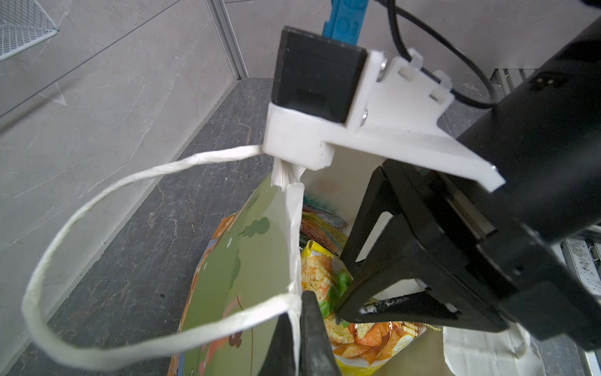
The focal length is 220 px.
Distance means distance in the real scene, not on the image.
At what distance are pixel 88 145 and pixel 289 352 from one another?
0.53 m

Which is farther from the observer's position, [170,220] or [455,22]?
[455,22]

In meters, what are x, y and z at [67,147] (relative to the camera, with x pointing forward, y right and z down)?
(0.381, -0.401, -0.065)

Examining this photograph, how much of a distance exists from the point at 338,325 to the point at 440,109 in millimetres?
143

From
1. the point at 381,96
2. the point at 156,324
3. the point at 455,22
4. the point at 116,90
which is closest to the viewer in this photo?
the point at 381,96

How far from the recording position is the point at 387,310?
12.8 cm

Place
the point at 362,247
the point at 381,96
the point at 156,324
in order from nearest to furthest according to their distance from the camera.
the point at 381,96
the point at 362,247
the point at 156,324

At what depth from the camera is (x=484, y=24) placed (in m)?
0.49

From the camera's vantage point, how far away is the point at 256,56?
712 millimetres

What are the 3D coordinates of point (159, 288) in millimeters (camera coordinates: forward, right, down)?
(369, -231, 152)

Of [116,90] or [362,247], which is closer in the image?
[362,247]

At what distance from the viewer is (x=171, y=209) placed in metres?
0.46

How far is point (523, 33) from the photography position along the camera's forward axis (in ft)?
1.57

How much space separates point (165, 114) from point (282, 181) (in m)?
0.55

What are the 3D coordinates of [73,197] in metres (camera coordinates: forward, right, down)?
(0.400, -0.407, 0.016)

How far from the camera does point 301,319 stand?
0.08 metres

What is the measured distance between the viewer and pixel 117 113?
0.44 m

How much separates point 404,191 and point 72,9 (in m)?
0.56

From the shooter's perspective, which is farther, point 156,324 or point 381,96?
point 156,324

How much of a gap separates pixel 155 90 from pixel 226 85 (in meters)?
0.25

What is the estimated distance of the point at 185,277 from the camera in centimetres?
37.2

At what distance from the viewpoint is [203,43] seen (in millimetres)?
609

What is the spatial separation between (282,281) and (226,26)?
0.77 metres
